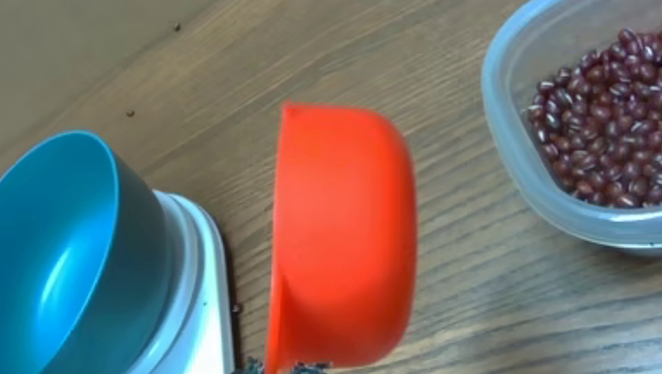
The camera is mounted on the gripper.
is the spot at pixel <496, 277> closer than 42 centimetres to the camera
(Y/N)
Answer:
Y
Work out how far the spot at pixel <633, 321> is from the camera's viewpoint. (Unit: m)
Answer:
It's roughly 0.234 metres from the lens.
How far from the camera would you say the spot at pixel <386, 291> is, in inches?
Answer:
Roughly 3.8 inches from the viewpoint.
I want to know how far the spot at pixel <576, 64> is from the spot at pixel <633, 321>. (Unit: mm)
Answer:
I'd say 110 millimetres.
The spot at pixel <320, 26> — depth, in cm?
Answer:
Somewhere near 42.6 centimetres.
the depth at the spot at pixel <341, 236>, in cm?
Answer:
About 9.5 centimetres.
